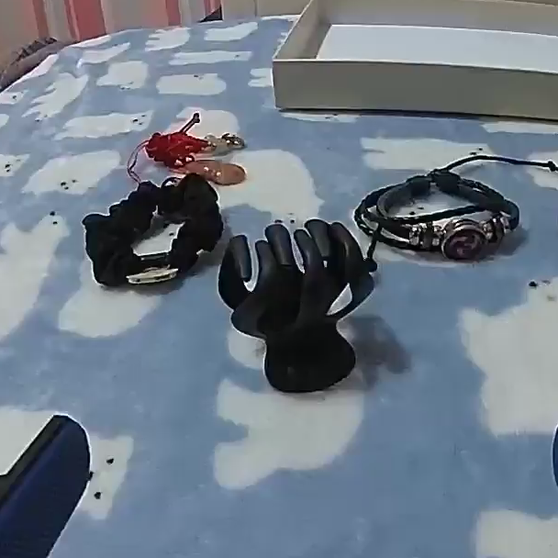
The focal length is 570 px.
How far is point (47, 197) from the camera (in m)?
0.296
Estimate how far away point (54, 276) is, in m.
0.237
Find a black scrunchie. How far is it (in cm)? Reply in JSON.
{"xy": [187, 201], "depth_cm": 25.8}
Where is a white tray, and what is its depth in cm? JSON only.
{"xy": [452, 68], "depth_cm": 34.1}
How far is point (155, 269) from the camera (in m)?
0.229
